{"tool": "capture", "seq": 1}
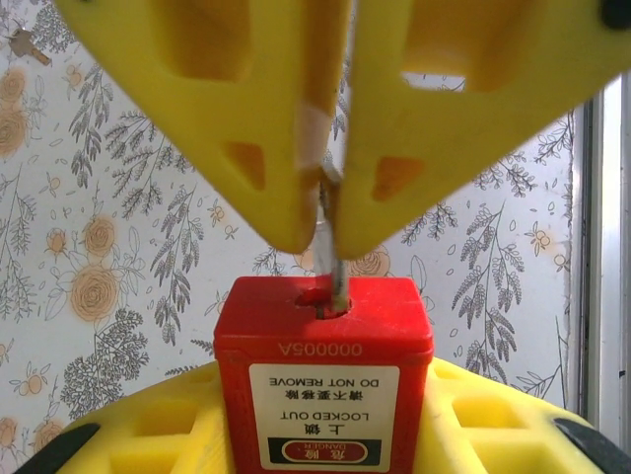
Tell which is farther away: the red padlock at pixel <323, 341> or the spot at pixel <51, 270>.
The spot at pixel <51, 270>.
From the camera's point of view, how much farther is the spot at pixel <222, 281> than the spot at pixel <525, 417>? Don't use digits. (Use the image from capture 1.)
Nineteen centimetres.
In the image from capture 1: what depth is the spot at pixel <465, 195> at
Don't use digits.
Twenty-three centimetres.
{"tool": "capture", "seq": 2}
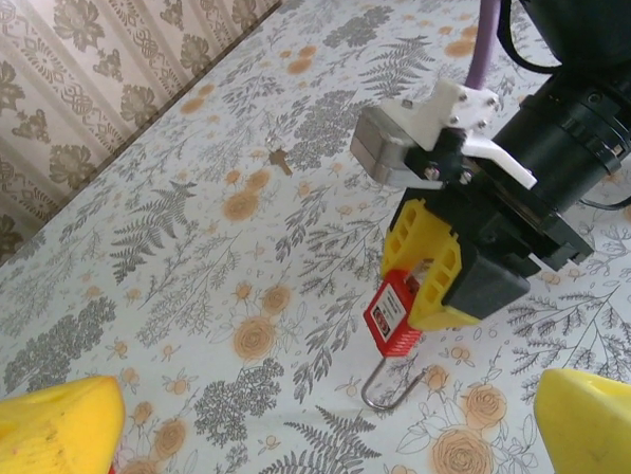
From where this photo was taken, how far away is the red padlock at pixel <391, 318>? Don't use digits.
Twenty-seven centimetres.
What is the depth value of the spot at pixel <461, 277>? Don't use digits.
Twenty-one centimetres.
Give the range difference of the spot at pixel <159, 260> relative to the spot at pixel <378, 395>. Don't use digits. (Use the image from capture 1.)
Twenty centimetres.
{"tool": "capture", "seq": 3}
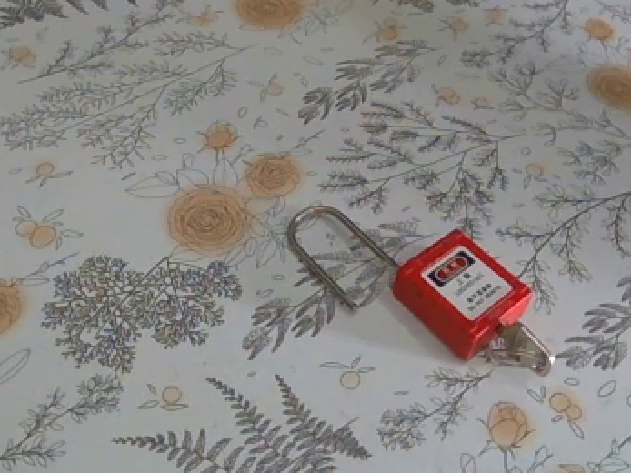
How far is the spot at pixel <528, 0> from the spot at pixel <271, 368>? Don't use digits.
Thirty-two centimetres.
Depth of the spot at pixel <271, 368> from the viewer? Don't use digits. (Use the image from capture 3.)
Thirty centimetres.
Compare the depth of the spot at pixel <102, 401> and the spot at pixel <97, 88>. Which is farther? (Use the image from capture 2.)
The spot at pixel <97, 88>.
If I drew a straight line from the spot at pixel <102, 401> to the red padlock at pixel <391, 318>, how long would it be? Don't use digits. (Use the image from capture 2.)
Twenty centimetres.
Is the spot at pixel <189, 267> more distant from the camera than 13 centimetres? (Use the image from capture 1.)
Yep.
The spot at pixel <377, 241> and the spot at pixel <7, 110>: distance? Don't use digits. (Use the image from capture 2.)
Fifty centimetres.
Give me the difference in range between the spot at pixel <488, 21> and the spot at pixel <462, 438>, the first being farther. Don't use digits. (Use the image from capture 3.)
Seventeen centimetres.
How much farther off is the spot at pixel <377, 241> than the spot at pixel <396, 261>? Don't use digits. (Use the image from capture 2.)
Fourteen centimetres.
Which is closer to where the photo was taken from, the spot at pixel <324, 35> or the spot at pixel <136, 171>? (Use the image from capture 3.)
The spot at pixel <136, 171>.
